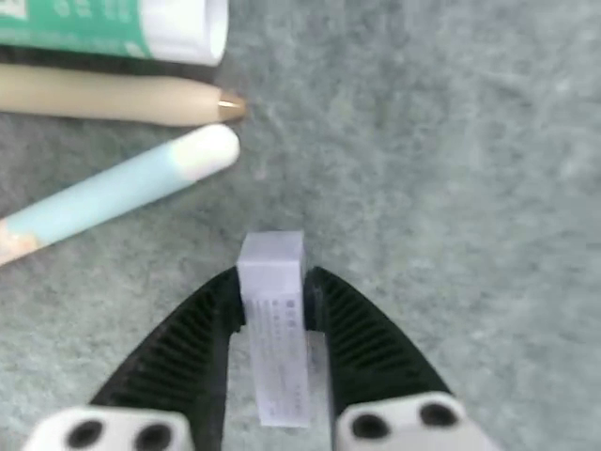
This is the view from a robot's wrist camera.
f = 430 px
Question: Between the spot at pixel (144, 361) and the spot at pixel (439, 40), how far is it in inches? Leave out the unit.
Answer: 3.7

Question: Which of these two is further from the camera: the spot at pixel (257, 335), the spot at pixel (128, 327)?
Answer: spot at pixel (128, 327)

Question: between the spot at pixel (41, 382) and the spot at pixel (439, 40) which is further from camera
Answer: spot at pixel (41, 382)

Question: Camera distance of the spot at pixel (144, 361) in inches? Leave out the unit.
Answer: 3.6

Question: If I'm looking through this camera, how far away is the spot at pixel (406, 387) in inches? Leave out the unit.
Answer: 3.3

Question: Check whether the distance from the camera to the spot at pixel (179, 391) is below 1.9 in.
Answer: no

